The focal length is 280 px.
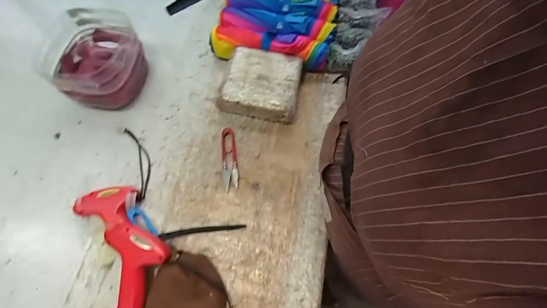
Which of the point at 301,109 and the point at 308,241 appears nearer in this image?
the point at 308,241

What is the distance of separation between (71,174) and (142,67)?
238 millimetres

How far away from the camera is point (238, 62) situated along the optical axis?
519 mm

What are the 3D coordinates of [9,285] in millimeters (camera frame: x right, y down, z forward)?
(-410, 205, 428)

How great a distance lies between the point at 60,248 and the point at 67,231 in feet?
0.084

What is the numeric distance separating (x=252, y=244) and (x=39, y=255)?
344 mm

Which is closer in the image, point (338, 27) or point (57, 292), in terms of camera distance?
point (57, 292)

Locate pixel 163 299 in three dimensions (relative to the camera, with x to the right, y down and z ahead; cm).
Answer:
(-15.2, 20.0, 37.9)

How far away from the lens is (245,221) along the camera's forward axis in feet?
1.491

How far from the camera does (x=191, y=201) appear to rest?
0.471 metres

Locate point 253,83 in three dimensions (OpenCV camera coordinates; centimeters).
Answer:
(-3.6, -12.7, 49.9)

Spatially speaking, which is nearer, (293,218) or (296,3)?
(293,218)

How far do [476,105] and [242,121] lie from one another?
400 millimetres

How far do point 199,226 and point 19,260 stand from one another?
291 millimetres

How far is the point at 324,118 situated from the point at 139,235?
370mm

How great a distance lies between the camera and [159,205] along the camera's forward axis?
0.468 m

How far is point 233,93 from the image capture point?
49.8cm

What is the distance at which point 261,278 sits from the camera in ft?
1.397

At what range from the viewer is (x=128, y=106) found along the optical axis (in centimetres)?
53.7

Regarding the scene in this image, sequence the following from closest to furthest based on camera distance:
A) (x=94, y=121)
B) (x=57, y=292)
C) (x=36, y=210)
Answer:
(x=57, y=292), (x=36, y=210), (x=94, y=121)

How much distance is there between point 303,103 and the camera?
53.6cm

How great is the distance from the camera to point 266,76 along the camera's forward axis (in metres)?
0.505

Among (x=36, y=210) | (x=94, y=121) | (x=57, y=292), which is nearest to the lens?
(x=57, y=292)
